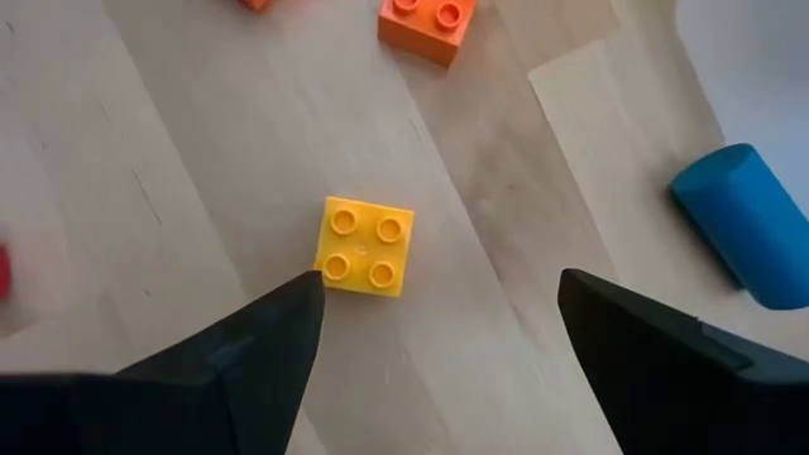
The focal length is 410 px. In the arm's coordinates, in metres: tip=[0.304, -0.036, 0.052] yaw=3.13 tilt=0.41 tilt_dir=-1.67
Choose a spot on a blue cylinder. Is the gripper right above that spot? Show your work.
Blue cylinder: pixel (746, 221)
Going straight down, the gripper lands at: (424, 280)
Error right in the picture ≈ 0.120 m
Error up in the picture ≈ 0.023 m
Picture right, in the arm's axes = (cos(yaw), sin(yaw)) = (cos(3.13), sin(3.13)) = (-1.000, 0.012)
Picture up, in the arm's axes = (-sin(yaw), cos(yaw)) = (-0.012, -1.000)
Move = error right × picture right + error up × picture up = 0.120 × (-1.000, 0.012) + 0.023 × (-0.012, -1.000) = (-0.120, -0.022) m
New position = tip + move = (0.304, -0.036) + (-0.120, -0.022) = (0.184, -0.058) m
Length of the move = √((-0.120)² + (-0.022)²) = 0.122 m
Lined up (within 0.02 m)? 0.122 ≥ 0.02, so no
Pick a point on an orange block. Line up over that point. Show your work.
Orange block: pixel (430, 25)
Going straight down, the gripper lands at: (424, 280)
Error right in the picture ≈ -0.001 m
Error up in the picture ≈ 0.094 m
Picture right, in the arm's axes = (cos(yaw), sin(yaw)) = (cos(3.13), sin(3.13)) = (-1.000, 0.012)
Picture up, in the arm's axes = (-sin(yaw), cos(yaw)) = (-0.012, -1.000)
Move = error right × picture right + error up × picture up = -0.001 × (-1.000, 0.012) + 0.094 × (-0.012, -1.000) = (0.000, -0.094) m
New position = tip + move = (0.304, -0.036) + (0.000, -0.094) = (0.304, -0.130) m
Length of the move = √(0.000² + (-0.094)²) = 0.094 m
Lined up before moving (within 0.02 m)? 0.094 ≥ 0.02, so no
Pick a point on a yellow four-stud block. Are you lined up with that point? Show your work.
Yellow four-stud block: pixel (367, 247)
Going straight down, the gripper lands at: (424, 280)
Error right in the picture ≈ -0.022 m
Error up in the picture ≈ 0.014 m
Picture right, in the arm's axes = (cos(yaw), sin(yaw)) = (cos(3.13), sin(3.13)) = (-1.000, 0.012)
Picture up, in the arm's axes = (-sin(yaw), cos(yaw)) = (-0.012, -1.000)
Move = error right × picture right + error up × picture up = -0.022 × (-1.000, 0.012) + 0.014 × (-0.012, -1.000) = (0.022, -0.014) m
New position = tip + move = (0.304, -0.036) + (0.022, -0.014) = (0.326, -0.050) m
Length of the move = √(0.022² + (-0.014)²) = 0.026 m
Lined up (within 0.02 m)? 0.026 ≥ 0.02, so no
